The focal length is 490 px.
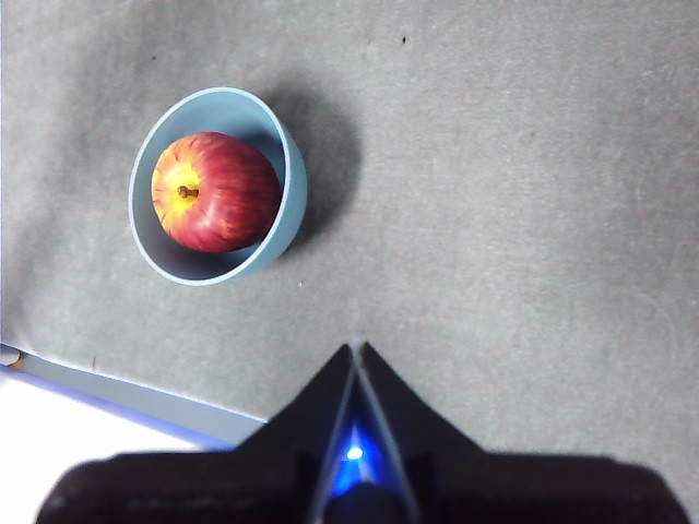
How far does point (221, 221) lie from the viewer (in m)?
0.280

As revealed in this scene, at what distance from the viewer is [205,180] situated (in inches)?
10.97

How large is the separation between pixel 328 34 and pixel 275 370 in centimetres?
22.9

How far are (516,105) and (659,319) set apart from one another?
136 mm

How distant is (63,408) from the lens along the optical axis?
396 millimetres

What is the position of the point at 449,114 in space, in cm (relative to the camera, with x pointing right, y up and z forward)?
(5.5, 8.8, 29.6)

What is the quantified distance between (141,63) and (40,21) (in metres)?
0.151

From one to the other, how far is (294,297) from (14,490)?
309mm

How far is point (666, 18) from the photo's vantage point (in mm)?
256

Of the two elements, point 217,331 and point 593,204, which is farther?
point 217,331

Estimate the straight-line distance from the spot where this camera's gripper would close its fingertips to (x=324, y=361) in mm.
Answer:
182

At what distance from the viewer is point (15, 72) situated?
1.541 ft

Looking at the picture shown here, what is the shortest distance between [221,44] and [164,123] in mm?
99

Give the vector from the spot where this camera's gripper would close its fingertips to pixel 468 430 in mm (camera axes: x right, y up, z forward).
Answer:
(61, -68, 138)

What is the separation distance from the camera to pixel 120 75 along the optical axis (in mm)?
412

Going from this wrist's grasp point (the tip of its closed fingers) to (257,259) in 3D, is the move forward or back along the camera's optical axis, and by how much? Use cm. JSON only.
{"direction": "forward", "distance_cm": 14.0}

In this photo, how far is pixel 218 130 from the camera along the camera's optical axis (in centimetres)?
33.0

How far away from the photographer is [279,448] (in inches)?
3.09

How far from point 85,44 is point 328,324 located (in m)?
0.341

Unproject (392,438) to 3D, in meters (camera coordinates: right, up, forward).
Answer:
(0.006, -0.030, 0.083)

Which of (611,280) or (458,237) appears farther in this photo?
(458,237)

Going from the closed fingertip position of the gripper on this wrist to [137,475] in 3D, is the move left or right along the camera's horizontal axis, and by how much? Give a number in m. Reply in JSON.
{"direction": "left", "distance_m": 0.024}

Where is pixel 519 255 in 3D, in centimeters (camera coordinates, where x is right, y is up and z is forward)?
(8.9, 0.2, 27.1)

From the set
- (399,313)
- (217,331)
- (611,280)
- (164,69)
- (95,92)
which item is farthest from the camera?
(95,92)

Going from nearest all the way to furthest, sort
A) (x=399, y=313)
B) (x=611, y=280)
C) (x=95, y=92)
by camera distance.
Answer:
(x=611, y=280)
(x=399, y=313)
(x=95, y=92)

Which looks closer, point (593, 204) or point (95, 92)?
point (593, 204)

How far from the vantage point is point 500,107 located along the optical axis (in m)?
0.285
